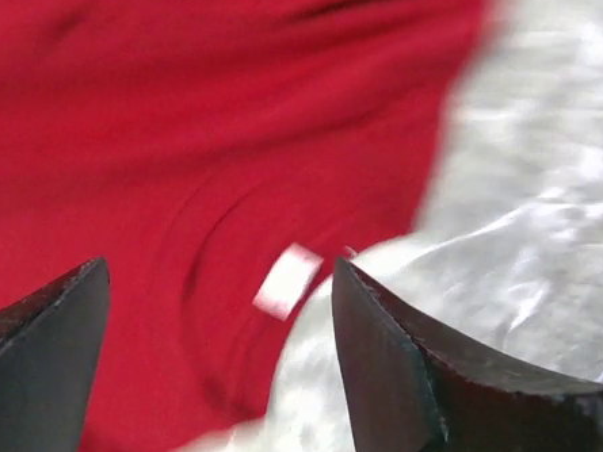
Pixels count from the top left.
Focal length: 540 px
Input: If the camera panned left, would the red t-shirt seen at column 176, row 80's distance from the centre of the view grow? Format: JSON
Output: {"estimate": "no"}
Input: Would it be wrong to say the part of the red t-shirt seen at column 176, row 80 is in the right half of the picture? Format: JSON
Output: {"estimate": "yes"}
